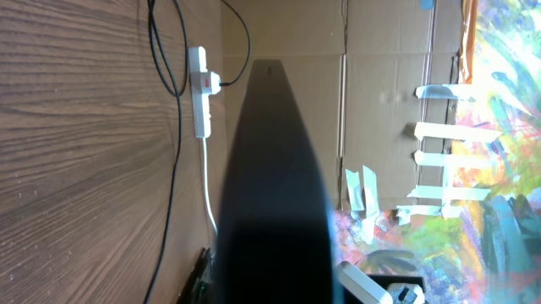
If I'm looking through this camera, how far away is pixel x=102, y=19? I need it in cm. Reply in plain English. Seen from the camera, pixel x=102, y=19 lies at a depth of 30.2 centimetres.
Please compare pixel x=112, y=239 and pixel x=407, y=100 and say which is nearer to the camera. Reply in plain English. Depth-wise, of pixel x=112, y=239 and pixel x=407, y=100, the nearer is pixel x=112, y=239.
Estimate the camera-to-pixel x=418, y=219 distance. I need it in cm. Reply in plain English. Pixel x=418, y=219 appears at a camera distance of 111.0 centimetres.
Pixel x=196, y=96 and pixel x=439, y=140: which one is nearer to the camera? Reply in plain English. Of pixel x=196, y=96 and pixel x=439, y=140, the camera is closer to pixel x=196, y=96.
